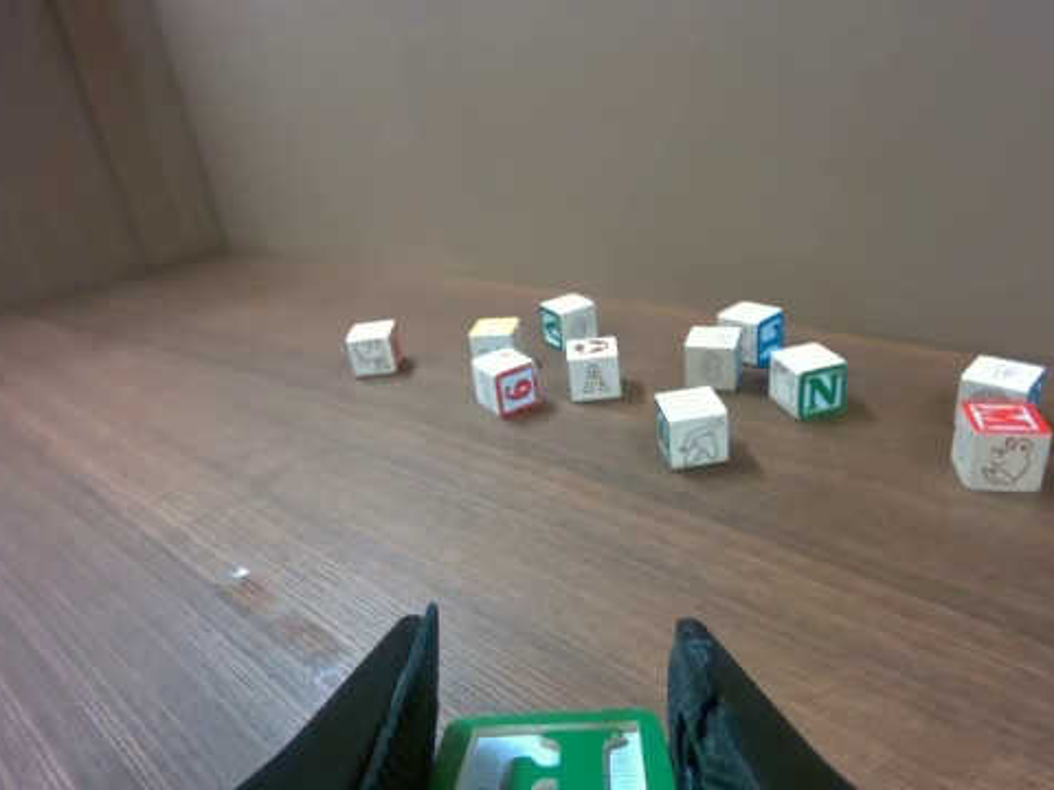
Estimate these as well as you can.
Would the green-marked cube at column 809, row 365 go between two walls 2 centimeters apart? (Y/N)
N.

